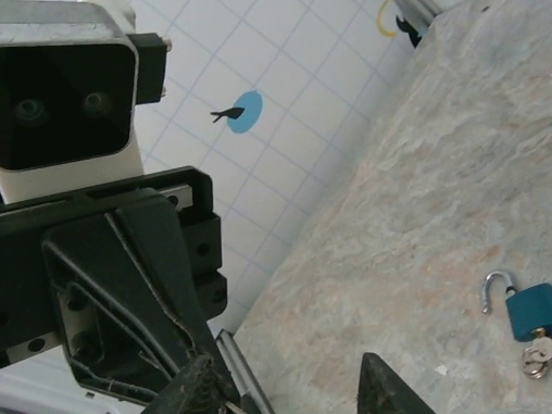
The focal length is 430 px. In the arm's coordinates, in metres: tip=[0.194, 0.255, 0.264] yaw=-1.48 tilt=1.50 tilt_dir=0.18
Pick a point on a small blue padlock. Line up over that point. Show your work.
Small blue padlock: at (532, 312)
Spot straight below the gripper: below the image
Offset right in the image: about 0.000 m
Offset up in the image: about 0.169 m
Image right, in the arm's axes = (cos(yaw), sin(yaw)) = (cos(-1.48), sin(-1.48)) = (0.091, -0.996)
Image up, in the arm's axes = (-sin(yaw), cos(yaw)) = (0.996, 0.091)
Move = offset right * image right + offset up * image up = 0.000 * (0.091, -0.996) + 0.169 * (0.996, 0.091) = (0.168, 0.015) m
Goal = tip + move = (0.194, 0.255) + (0.168, 0.015) = (0.362, 0.270) m
Length of the move = sqrt(0.168^2 + 0.015^2) = 0.169 m
Lined up to begin with (within 0.02 m)? 0.169 >= 0.02, so no
